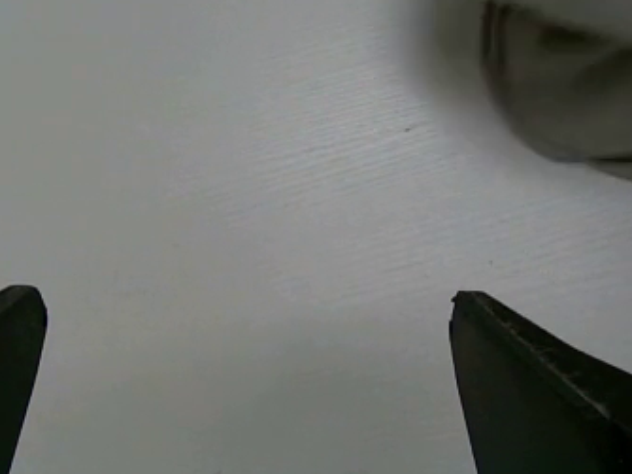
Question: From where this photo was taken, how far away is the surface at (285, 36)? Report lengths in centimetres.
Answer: It's about 43.0cm away.

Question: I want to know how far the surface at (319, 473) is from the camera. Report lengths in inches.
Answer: 15.8in, roughly.

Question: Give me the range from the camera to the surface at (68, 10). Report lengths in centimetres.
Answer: It's roughly 44.6cm from the lens.

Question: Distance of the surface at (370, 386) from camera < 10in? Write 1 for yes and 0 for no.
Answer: 0

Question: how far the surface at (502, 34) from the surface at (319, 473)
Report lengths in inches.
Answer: Estimated: 10.0in.

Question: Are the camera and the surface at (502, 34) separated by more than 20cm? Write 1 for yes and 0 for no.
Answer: 1

